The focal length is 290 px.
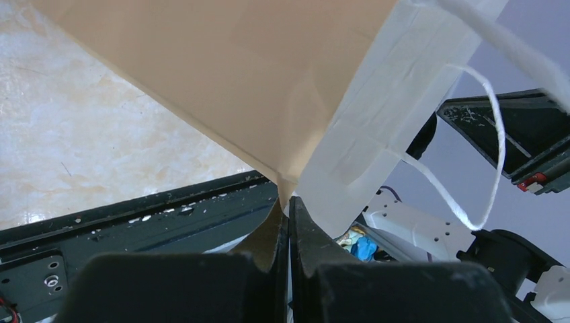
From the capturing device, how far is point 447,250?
1.517 feet

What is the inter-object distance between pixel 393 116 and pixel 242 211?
421mm

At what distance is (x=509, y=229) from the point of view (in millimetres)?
708

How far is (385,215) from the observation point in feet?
1.839

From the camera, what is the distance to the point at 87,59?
27.3 cm

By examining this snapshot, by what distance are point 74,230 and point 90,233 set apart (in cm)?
1.9

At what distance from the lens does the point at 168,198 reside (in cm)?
41.8

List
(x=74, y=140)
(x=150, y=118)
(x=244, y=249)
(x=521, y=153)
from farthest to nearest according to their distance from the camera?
(x=150, y=118) > (x=74, y=140) > (x=521, y=153) > (x=244, y=249)

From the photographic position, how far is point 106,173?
0.338m

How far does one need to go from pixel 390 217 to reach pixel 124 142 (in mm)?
454

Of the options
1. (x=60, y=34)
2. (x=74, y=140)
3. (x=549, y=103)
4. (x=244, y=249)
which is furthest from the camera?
(x=74, y=140)

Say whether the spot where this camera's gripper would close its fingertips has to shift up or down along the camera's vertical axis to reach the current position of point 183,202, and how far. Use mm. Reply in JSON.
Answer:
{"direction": "down", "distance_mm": 42}

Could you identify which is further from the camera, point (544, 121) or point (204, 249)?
point (204, 249)

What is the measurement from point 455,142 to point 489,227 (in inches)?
9.15

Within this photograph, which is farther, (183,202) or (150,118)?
(183,202)

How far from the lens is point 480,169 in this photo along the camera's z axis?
2.433 ft

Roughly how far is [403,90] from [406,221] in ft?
1.348

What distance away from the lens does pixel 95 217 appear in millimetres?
356

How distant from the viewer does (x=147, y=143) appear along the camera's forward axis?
355mm

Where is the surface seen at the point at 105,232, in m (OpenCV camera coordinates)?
(-0.238, 0.091, 0.371)

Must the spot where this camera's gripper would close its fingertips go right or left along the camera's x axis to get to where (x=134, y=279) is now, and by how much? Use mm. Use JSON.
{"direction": "left", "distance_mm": 17}

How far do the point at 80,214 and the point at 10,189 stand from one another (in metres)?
0.075

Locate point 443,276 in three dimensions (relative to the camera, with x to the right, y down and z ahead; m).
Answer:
(0.017, 0.013, 0.031)

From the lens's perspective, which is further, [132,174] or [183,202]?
[183,202]

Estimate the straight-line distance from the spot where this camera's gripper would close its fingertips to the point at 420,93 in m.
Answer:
0.099

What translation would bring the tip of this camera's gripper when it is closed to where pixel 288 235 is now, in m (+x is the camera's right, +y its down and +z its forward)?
(0.000, 0.005, -0.055)

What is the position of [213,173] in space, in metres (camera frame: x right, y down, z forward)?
(-0.119, 0.019, 0.454)
